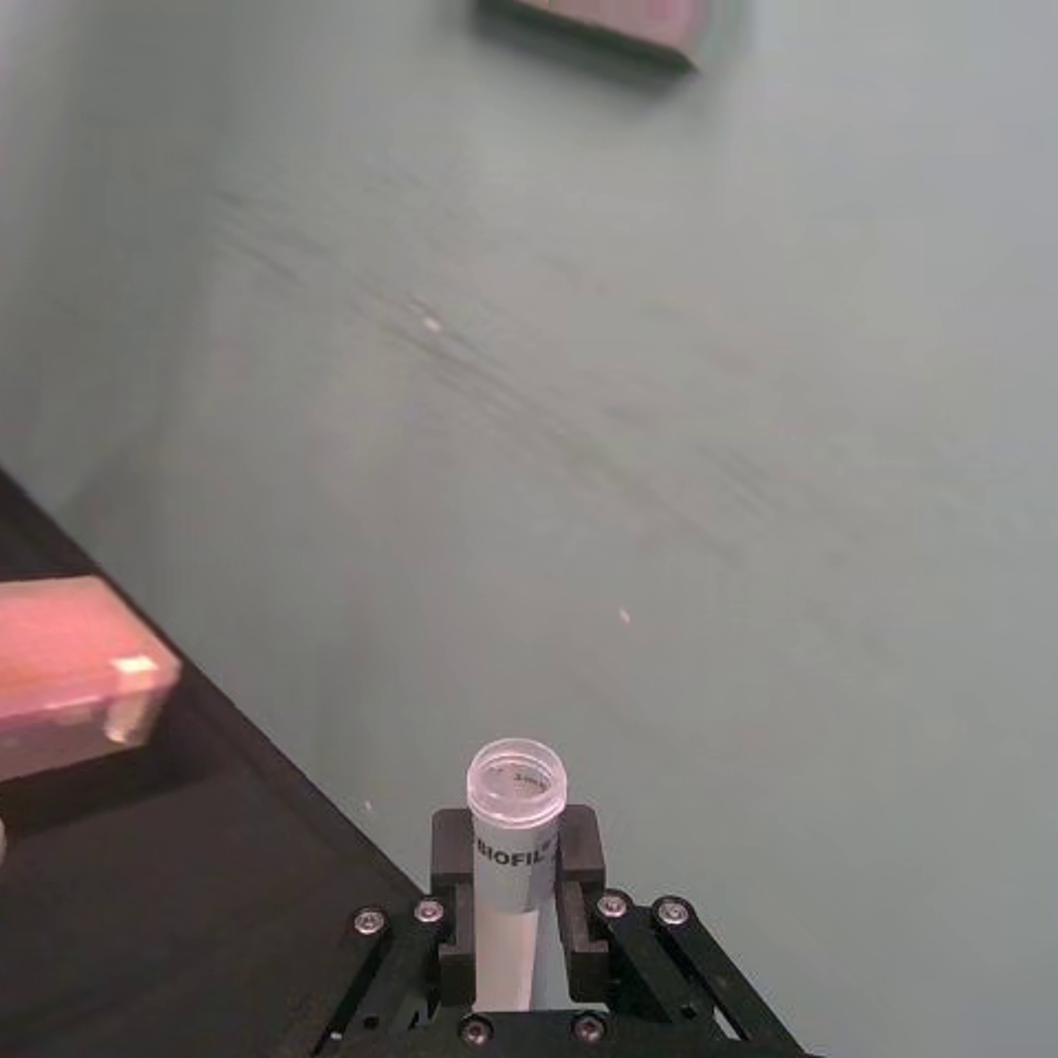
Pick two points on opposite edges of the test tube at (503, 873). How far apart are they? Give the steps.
Actual span ≈ 1.4 cm
Opposite edges: (474, 873), (554, 873)
Apparent span = 554 - 474 = 80 px
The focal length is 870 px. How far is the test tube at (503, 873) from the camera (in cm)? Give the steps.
Distance from the camera = focal length × actual span / apparent span = 870 × 1.4 / 80 = 15.2 cm
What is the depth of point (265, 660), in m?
1.003
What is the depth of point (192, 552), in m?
1.056
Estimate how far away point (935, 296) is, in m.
0.620
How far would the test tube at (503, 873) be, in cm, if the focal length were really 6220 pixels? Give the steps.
Distance from the camera = focal length × actual span / apparent span = 6220 × 1.4 / 80 = 108.8 cm
